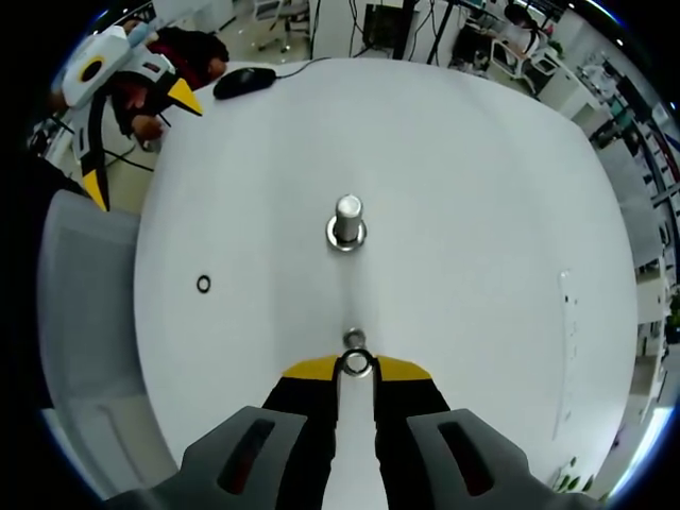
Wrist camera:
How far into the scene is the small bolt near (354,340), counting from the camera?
~185 millimetres

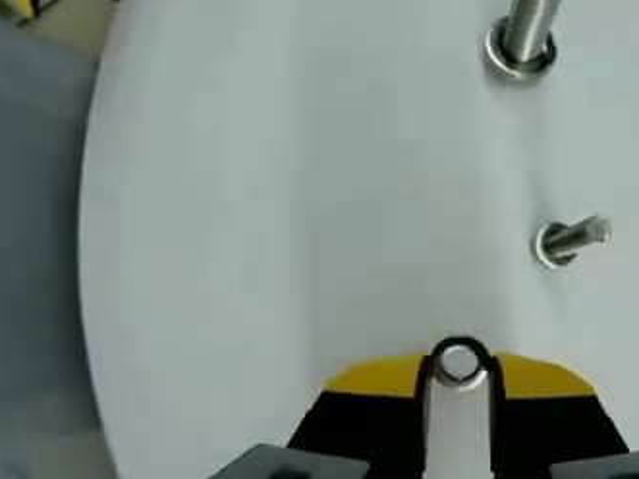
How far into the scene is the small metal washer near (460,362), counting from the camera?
~120 millimetres

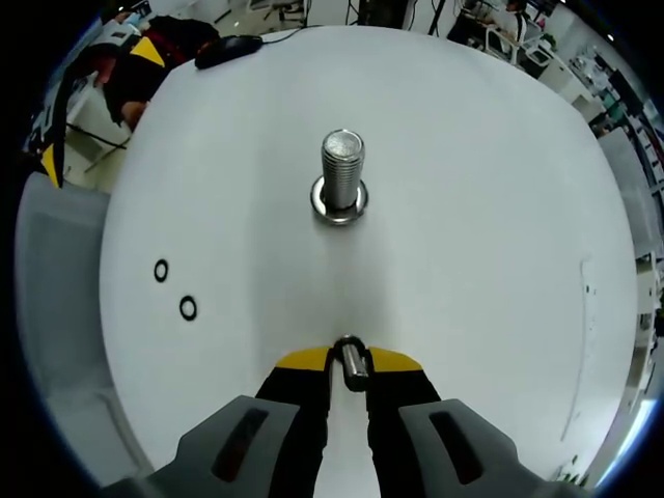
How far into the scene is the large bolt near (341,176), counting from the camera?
~95 millimetres

